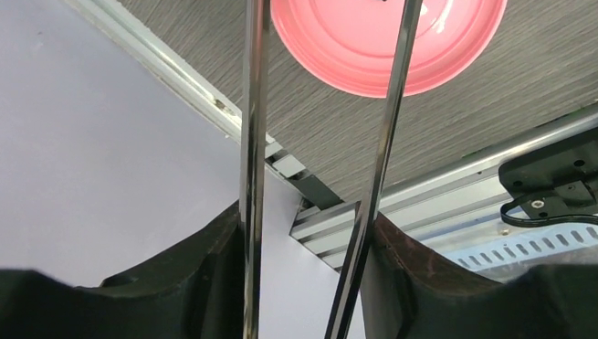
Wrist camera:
Is it point [11, 186] or point [158, 94] that's farther from the camera?
point [158, 94]

From where the camera sits, does point [333, 29] lie nearer than point [488, 193]? Return a boolean.
true

Distance of point [204, 15] from the lens? No need to be exact.
10 inches

